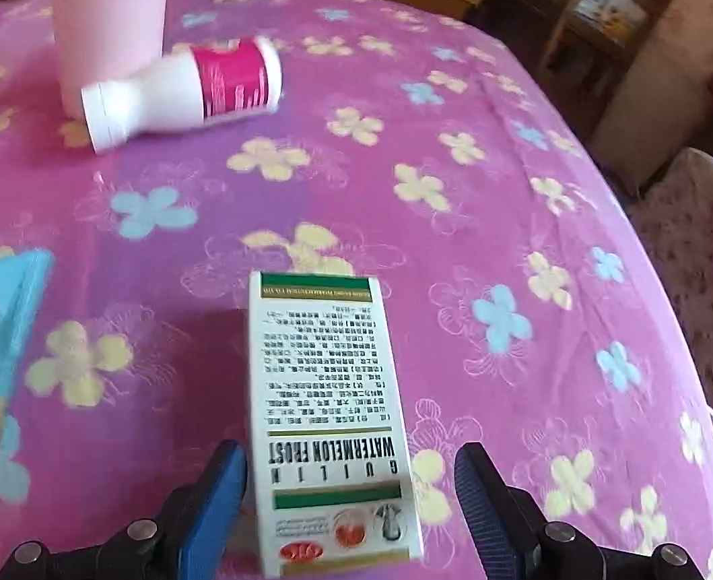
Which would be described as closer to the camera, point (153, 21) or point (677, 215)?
point (153, 21)

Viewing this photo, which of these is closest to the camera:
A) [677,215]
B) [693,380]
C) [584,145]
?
[693,380]

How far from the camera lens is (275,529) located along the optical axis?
98 mm

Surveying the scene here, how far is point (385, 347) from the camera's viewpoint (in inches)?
5.58

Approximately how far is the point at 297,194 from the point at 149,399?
4.88 inches

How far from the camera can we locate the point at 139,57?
180 millimetres

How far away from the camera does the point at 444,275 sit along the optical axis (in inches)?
8.13

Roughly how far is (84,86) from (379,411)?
0.228m

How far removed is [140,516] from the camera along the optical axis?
10.8 cm

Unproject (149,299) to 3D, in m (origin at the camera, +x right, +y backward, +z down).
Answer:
(-0.084, -0.153, 0.002)

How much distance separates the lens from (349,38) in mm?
354

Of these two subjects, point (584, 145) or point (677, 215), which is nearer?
point (677, 215)

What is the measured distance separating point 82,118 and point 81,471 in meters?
0.202

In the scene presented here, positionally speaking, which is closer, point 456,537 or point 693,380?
point 456,537

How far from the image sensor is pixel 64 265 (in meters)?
0.149

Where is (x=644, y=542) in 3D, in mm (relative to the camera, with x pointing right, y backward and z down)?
(162, -155, 130)

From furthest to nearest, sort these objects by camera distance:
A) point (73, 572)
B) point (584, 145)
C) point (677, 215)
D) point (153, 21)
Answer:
1. point (584, 145)
2. point (677, 215)
3. point (153, 21)
4. point (73, 572)

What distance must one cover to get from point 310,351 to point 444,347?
7.4 centimetres

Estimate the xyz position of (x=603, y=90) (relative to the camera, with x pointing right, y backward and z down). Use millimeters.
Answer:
(856, -1153, -737)

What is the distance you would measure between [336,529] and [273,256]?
0.119 meters

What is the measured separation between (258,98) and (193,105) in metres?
0.036

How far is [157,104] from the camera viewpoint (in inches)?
7.17

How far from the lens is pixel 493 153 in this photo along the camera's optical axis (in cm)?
29.8
